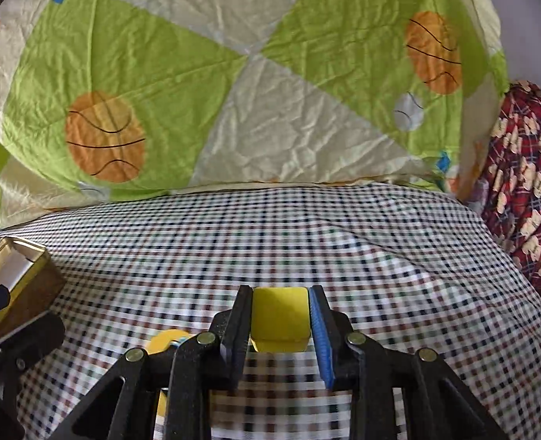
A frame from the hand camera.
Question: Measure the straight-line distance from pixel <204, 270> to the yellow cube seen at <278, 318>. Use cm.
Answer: Roughly 14.9 cm.

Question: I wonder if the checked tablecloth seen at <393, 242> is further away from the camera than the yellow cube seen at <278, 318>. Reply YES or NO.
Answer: YES

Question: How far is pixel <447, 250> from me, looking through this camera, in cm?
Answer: It's about 23.7 cm away.

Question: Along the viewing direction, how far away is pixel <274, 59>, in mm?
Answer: The camera is 267 mm from pixel <274, 59>.

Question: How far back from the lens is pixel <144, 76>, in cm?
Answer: About 25.2 cm from the camera.

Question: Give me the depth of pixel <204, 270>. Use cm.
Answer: 23.1 cm or so.

